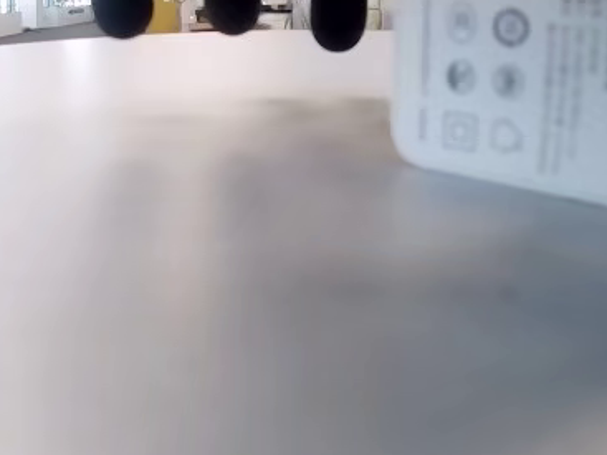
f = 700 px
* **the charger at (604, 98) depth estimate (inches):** 3.0
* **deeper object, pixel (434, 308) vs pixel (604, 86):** pixel (604, 86)
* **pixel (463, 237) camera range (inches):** 2.8
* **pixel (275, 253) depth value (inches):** 2.7
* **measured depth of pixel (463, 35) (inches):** 3.4
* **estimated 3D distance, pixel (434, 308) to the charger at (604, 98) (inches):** 1.6
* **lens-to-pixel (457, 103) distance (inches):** 3.6
